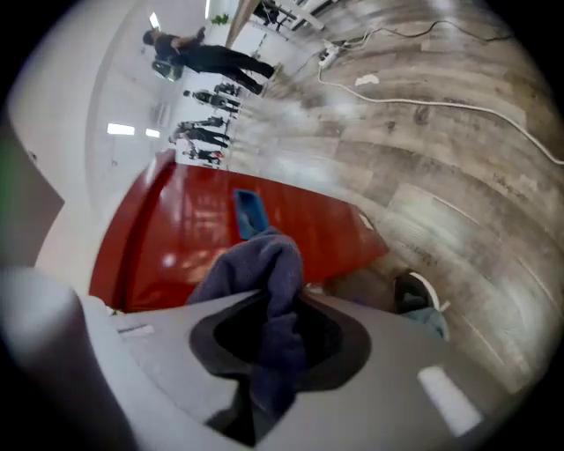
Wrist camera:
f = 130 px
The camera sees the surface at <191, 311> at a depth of 6.8 centimetres.
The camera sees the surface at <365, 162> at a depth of 42.2 centimetres.
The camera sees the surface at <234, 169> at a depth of 237.3 centimetres.
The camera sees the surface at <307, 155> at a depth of 69.1 centimetres.
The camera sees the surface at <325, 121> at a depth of 57.5 centimetres.
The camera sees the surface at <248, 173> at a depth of 154.9 centimetres.
